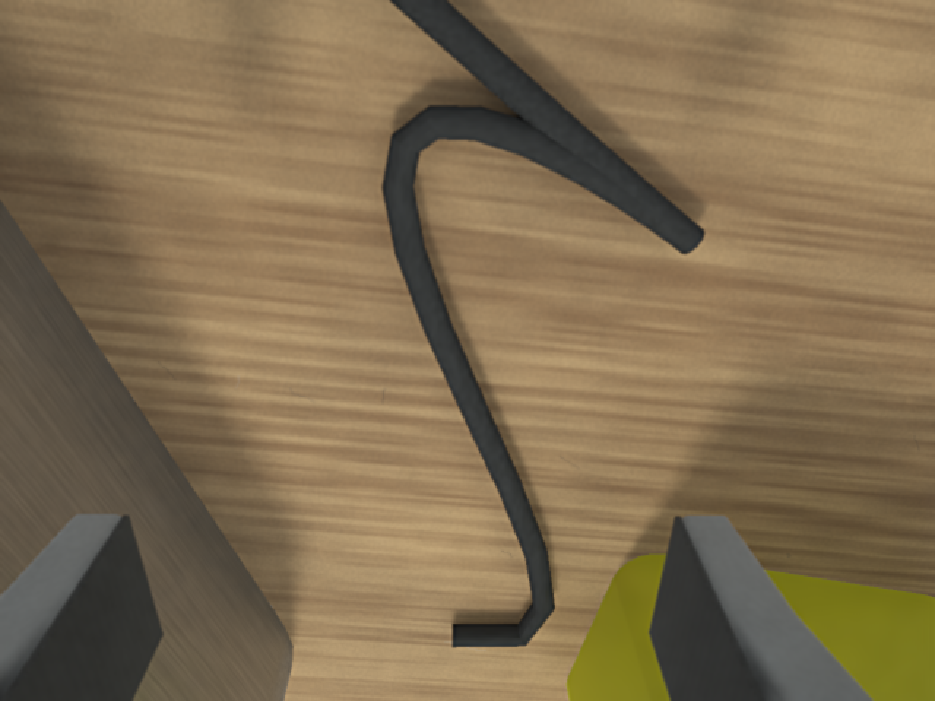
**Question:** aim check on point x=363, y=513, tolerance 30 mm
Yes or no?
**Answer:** No

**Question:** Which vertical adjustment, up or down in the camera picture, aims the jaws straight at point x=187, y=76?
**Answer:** Up

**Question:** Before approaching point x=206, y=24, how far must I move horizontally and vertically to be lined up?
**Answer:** 39 mm left; 70 mm up

